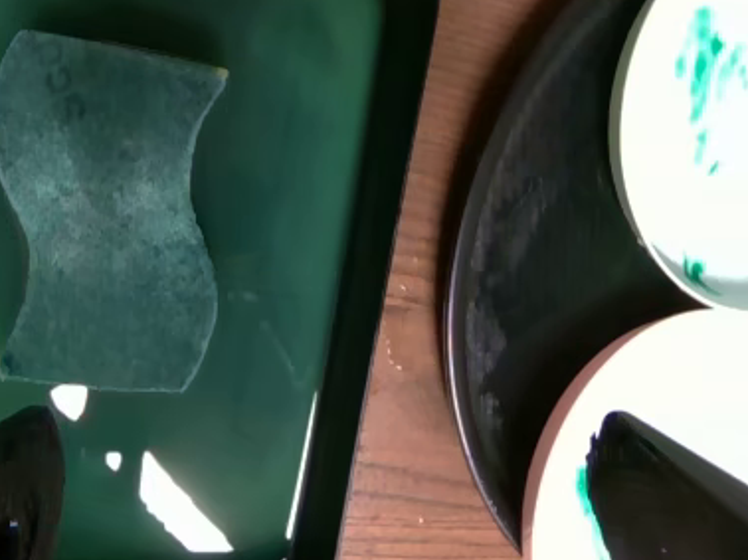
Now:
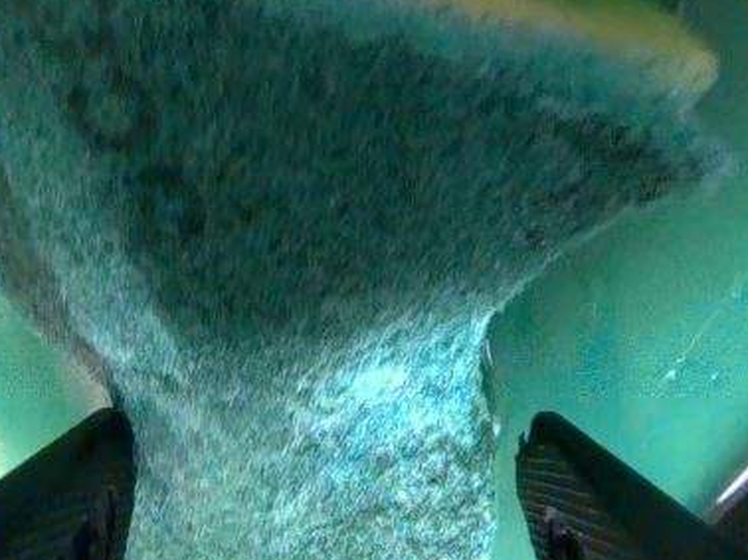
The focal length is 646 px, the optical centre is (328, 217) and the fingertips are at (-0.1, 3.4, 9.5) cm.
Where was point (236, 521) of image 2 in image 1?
[94, 266]
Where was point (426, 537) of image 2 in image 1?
[178, 296]
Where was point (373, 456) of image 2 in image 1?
[152, 245]
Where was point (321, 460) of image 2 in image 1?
[130, 235]
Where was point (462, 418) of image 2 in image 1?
[187, 228]
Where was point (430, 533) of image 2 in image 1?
[180, 294]
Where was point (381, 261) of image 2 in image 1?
[140, 126]
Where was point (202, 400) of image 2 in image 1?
[83, 191]
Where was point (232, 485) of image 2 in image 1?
[93, 241]
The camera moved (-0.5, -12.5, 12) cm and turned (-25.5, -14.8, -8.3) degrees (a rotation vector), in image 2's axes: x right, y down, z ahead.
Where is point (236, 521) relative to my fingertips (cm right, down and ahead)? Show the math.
Match in image 1: (94, 266)
Lens distortion: small
With the camera's turn undone = (94, 266) rotated by (25.5, 14.8, 8.3) degrees = (278, -52)
Disparity in y = -52 - 521 = -573 px
Pixels from centre = -52 - 217 = -269 px
Depth = (focal length * move down - pixels from centre * move ahead) / disparity = (646 * (-12.5) - (-269) * 12) / (-573) = (-8075 - (-3228)) / (-573) = -4847 / (-573) = 8.5 cm
Right of the camera = (x - centre x) * depth / focal length = (236 - 328) * 8.5 / 646 = -1.2 cm
Down from the camera = (y - centre y) * depth / focal length = (521 - 217) * 8.5 / 646 = 4.0 cm
Offset = (right, down, depth) - fingertips = (-1.2, 4.0, 8.5) - (-0.1, 3.4, 9.5) = (-1.1, 0.6, -1.0) cm
Between the fingers? yes
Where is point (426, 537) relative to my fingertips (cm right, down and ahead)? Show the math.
Match in image 1: (178, 296)
Lens distortion: small
With the camera's turn undone = (178, 296) rotated by (25.5, 14.8, 8.3) degrees = (358, -10)
Disparity in y = -10 - 537 = -547 px
Pixels from centre = -10 - 217 = -227 px
Depth = (focal length * move down - pixels from centre * move ahead) / disparity = (646 * (-12.5) - (-227) * 12) / (-547) = (-8075 - (-2724)) / (-547) = -5351 / (-547) = 9.8 cm
Right of the camera = (x - centre x) * depth / focal length = (426 - 328) * 9.8 / 646 = 1.5 cm
Down from the camera = (y - centre y) * depth / focal length = (537 - 217) * 9.8 / 646 = 4.9 cm
Offset = (right, down, depth) - fingertips = (1.5, 4.9, 9.8) - (-0.1, 3.4, 9.5) = (1.6, 1.5, 0.3) cm
Between the fingers? maybe
